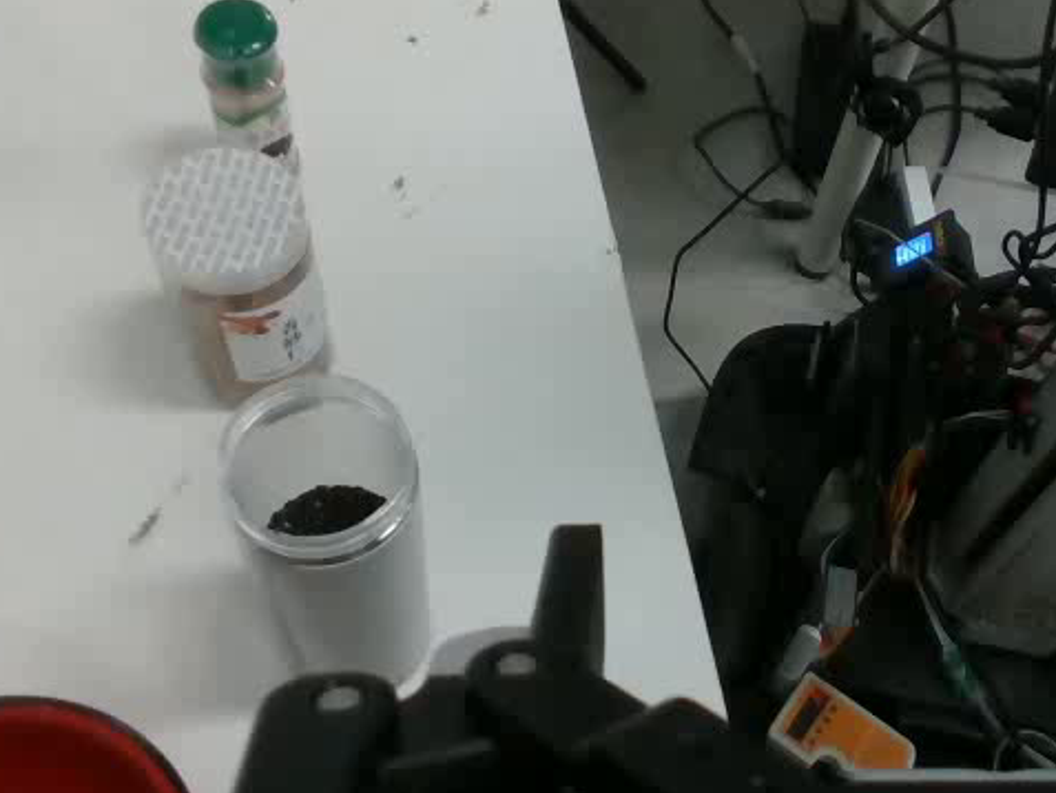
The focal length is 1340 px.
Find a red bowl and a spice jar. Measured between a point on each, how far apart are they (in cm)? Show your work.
Red bowl: at (49, 758), depth ≈ 52.3 cm
Spice jar: at (222, 213), depth ≈ 54.9 cm
Offset across the image ≈ 22.3 cm
Depth offset = 54.9 - 52.3 = 2.6 cm
Distance = √(offset across the image² + depth offset²) = √(22.3² + 2.6²) = 22.5 cm
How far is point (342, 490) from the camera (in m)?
0.463
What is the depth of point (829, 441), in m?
1.057
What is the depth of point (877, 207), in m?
1.398
